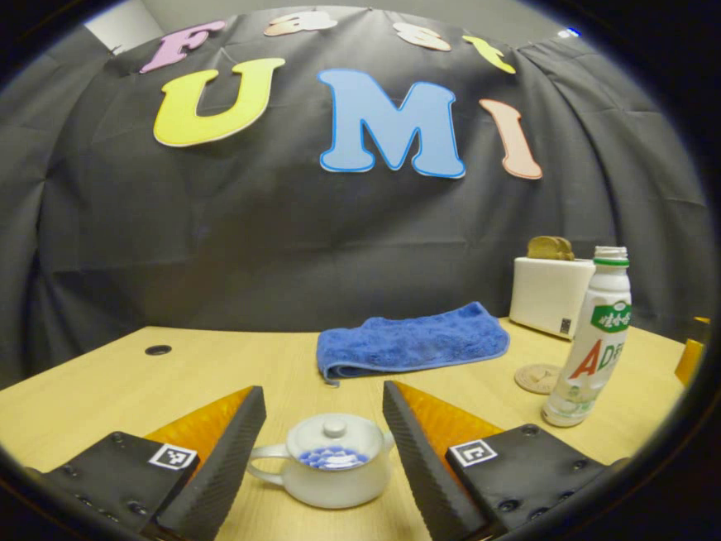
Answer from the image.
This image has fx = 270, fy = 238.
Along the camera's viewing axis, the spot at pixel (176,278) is 47.4 centimeters out.
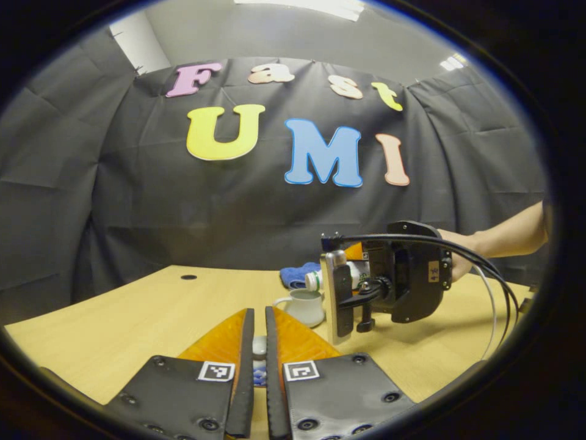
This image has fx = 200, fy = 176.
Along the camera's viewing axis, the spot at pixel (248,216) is 72.2 centimeters out.
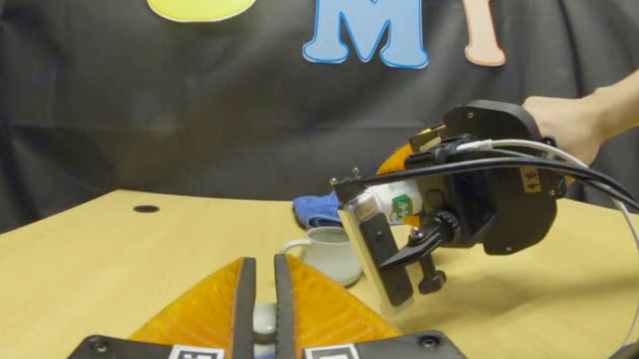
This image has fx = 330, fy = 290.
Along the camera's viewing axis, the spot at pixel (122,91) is 62.2 centimeters out.
